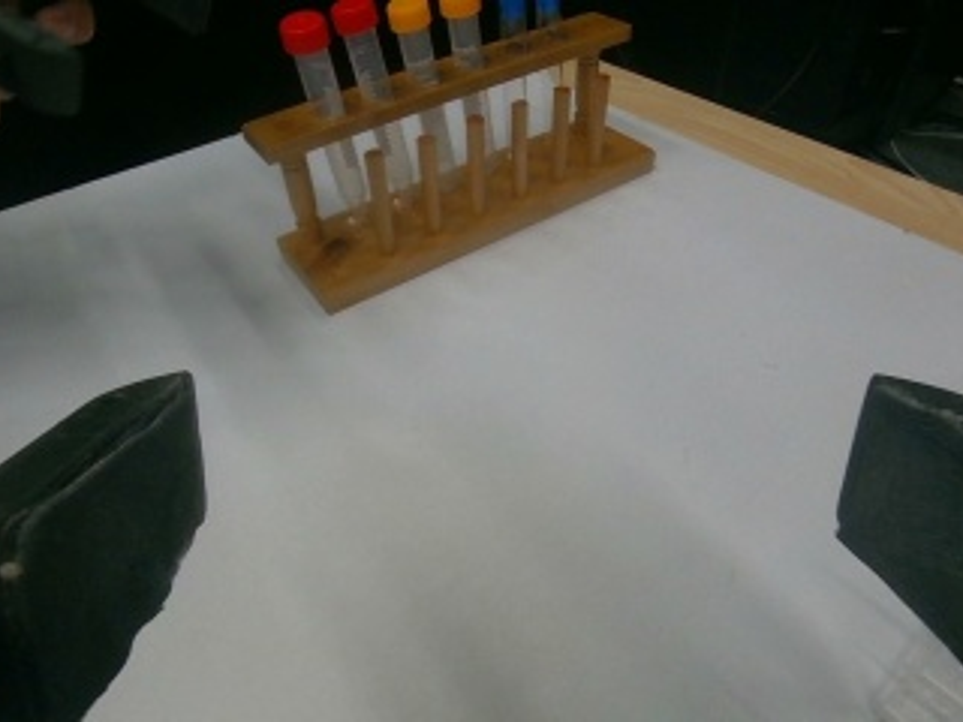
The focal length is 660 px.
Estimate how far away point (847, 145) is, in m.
1.530
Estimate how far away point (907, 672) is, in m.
0.206
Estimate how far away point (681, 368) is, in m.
0.307
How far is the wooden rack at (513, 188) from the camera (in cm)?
39.8
